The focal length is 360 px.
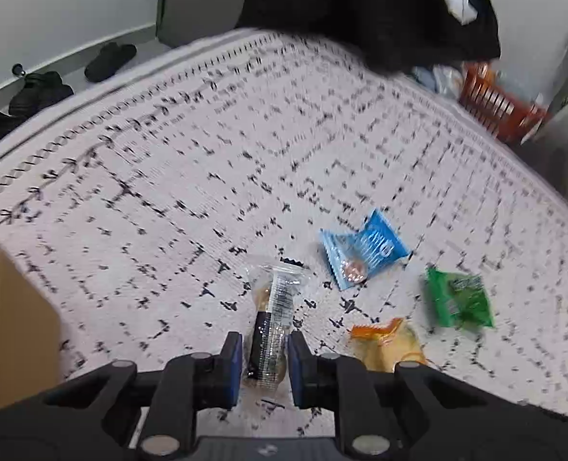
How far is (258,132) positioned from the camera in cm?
32.9

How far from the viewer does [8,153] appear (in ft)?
0.816

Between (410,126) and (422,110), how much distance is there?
58mm

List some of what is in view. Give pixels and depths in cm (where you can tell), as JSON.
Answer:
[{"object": "patterned cloth", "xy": [173, 203], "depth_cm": 26.1}, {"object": "clear-wrapped snack", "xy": [272, 319]}, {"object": "cardboard box", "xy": [14, 300], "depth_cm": 12.2}]

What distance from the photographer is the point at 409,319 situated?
24.3cm

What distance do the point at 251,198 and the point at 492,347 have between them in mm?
227

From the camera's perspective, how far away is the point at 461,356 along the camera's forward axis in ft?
0.750

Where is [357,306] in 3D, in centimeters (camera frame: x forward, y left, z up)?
(24.3, -5.1, -5.2)

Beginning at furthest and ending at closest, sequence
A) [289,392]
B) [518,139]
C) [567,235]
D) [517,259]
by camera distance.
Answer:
1. [518,139]
2. [567,235]
3. [517,259]
4. [289,392]

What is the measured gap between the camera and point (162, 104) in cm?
33.0

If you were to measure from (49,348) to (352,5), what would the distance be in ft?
1.641

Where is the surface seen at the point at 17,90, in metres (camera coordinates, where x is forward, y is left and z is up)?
(0.889, 0.878, 0.489)

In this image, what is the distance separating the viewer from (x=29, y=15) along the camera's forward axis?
0.771m

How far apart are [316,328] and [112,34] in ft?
4.584

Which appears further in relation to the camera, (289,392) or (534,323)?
(534,323)

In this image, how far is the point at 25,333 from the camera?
127 mm

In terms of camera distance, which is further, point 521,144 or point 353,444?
point 521,144

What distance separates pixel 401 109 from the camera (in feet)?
1.360
